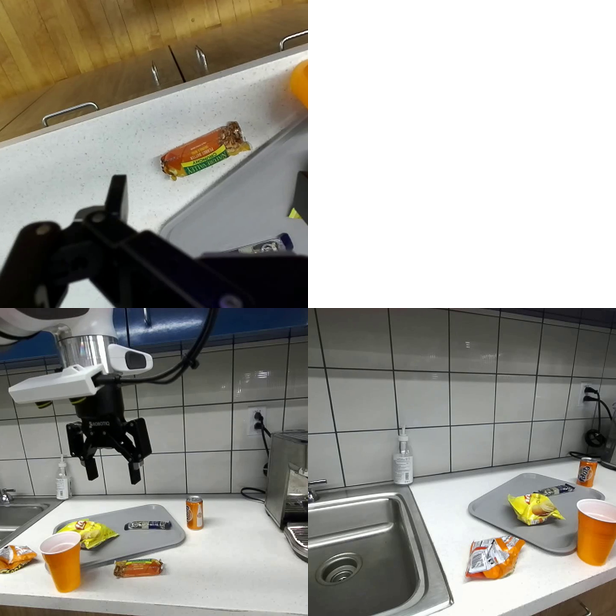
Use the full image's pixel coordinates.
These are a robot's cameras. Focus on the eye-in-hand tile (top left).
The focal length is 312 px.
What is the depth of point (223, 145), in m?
0.436
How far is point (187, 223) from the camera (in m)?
0.520
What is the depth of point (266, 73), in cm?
42.1
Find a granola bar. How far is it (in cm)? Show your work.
Pixel: (204, 151)
Endpoints: (162, 168), (242, 134)
Span in the image = √((242 - 162)² + (168 - 134)²) = 87 px
Actual span ≈ 12.3 cm
Distance = focal length × actual span / span in the image = 312 × 12.3 / 87 = 44.1 cm
